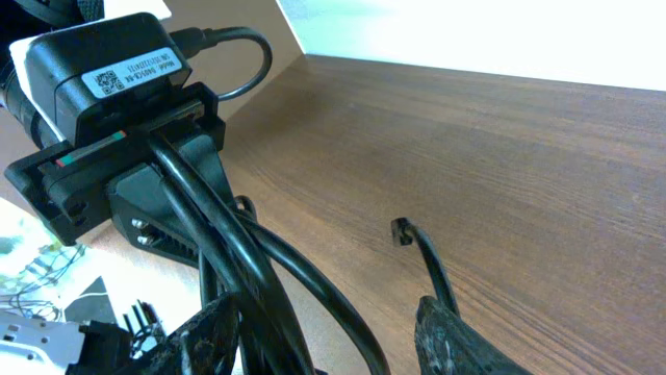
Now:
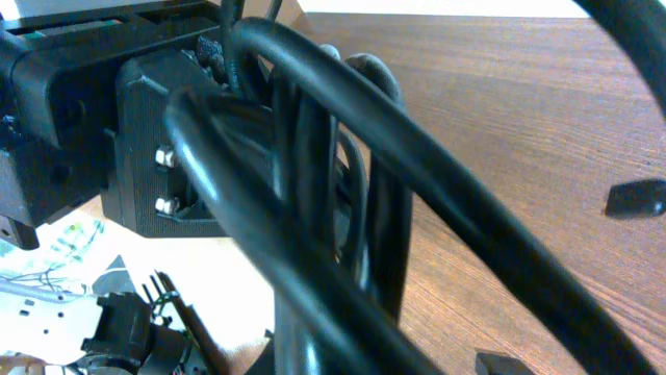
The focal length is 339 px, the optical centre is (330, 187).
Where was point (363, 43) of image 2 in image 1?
[359, 87]
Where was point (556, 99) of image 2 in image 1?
[538, 154]
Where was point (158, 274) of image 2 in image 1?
[141, 305]
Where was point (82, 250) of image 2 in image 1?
[59, 272]
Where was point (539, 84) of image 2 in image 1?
[523, 140]
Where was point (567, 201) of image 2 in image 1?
[548, 253]
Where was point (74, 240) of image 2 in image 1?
[52, 261]
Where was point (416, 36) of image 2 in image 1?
[410, 86]
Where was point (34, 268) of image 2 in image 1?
[6, 289]
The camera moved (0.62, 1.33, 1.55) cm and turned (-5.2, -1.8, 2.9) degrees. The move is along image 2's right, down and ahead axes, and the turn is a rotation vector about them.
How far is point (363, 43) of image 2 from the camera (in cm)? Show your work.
In image 1: (359, 87)
Lens distortion: small
Corrected for the turn = (359, 87) rotated by (5.2, 1.8, -2.9) degrees = (365, 51)
Disparity in y = 51 - 43 = 8 px, too small to triangulate
Depth ≈ 76.8 cm
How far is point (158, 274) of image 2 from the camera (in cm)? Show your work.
In image 1: (141, 305)
Lens distortion: small
Corrected for the turn = (141, 305) rotated by (5.2, 1.8, -2.9) degrees = (165, 279)
Disparity in x = 165 - 158 = 7 px, too small to triangulate
Depth ≈ 62.8 cm
